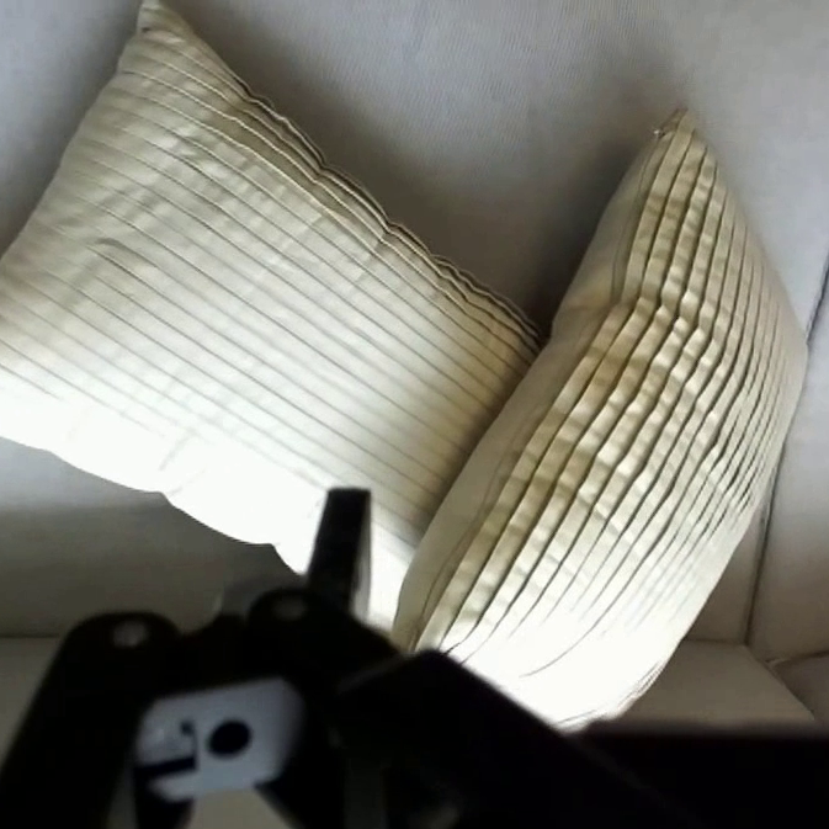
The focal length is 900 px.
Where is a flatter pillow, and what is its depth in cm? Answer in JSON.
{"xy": [219, 336], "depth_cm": 56.2}
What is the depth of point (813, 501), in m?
0.873
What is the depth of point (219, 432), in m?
0.580
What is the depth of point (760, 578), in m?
0.879
